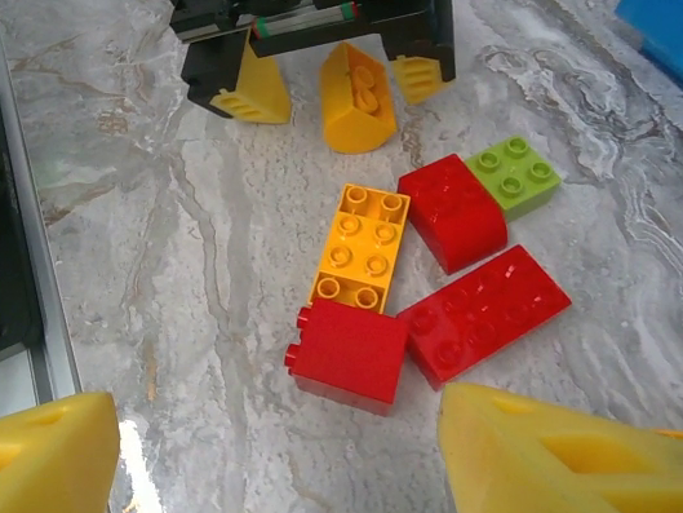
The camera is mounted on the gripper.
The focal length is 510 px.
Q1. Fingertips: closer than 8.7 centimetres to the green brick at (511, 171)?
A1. No.

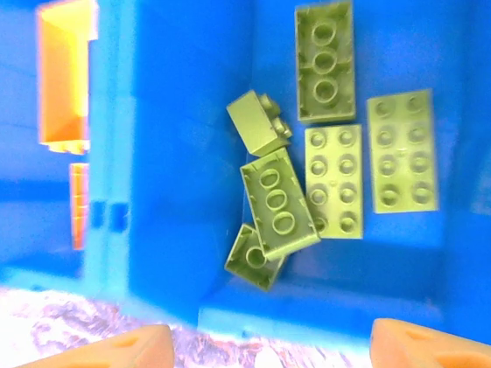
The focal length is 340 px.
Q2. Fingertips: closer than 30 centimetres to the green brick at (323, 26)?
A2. Yes.

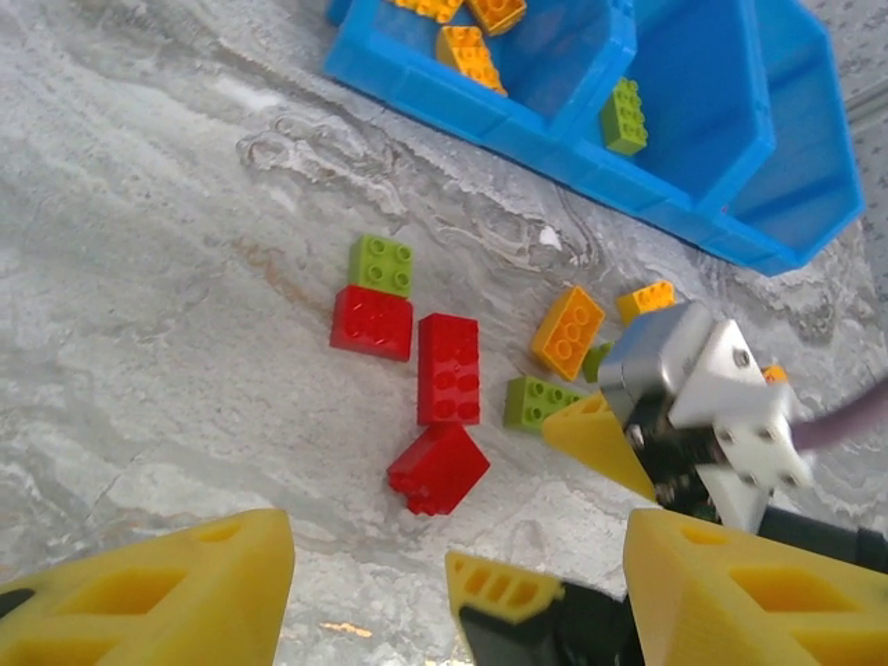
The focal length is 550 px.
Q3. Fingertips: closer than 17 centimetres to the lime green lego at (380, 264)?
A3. No.

